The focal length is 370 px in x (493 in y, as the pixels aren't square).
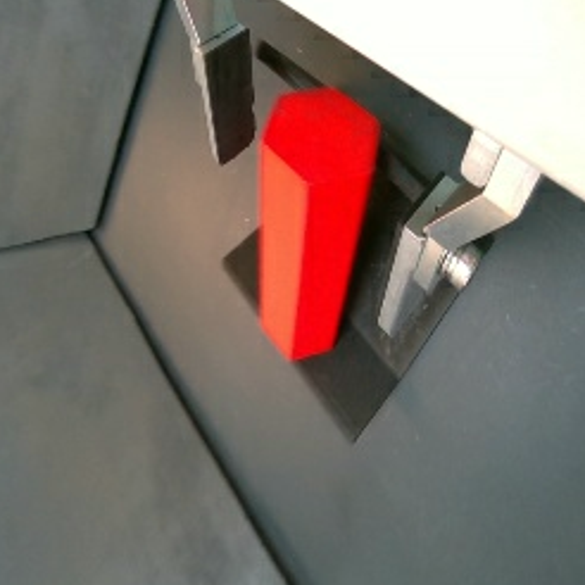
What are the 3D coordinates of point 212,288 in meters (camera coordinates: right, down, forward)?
(-0.065, -0.002, 0.303)

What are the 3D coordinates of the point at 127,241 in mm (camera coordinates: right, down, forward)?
(-161, -38, 358)

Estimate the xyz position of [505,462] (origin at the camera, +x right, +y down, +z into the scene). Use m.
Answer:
(0.114, 0.068, 0.199)

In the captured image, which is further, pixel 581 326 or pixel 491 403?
pixel 491 403

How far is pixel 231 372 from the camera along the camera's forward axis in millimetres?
299

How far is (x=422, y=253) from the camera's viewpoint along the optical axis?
0.115 m

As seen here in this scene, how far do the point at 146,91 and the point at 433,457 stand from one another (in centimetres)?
31.7

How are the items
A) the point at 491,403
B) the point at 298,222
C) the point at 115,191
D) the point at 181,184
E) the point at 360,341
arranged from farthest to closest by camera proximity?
the point at 115,191 → the point at 181,184 → the point at 360,341 → the point at 491,403 → the point at 298,222

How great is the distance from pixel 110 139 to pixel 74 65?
0.169ft

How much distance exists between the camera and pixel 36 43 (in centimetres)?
30.6

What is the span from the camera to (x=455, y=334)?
0.207 m

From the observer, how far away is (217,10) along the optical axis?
0.431 ft

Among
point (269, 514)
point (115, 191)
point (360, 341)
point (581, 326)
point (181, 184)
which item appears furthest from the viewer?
point (115, 191)

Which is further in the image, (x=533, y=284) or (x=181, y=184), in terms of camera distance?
(x=181, y=184)

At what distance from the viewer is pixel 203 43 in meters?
0.135

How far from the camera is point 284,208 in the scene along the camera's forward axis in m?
0.153

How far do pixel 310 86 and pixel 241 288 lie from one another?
0.104 meters

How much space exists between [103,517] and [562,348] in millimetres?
321

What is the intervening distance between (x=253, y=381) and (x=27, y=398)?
8.20 inches

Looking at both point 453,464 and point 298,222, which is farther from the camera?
point 453,464

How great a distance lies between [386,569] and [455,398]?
0.100 m

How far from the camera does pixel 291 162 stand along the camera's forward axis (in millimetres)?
140

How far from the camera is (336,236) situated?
15.8 centimetres
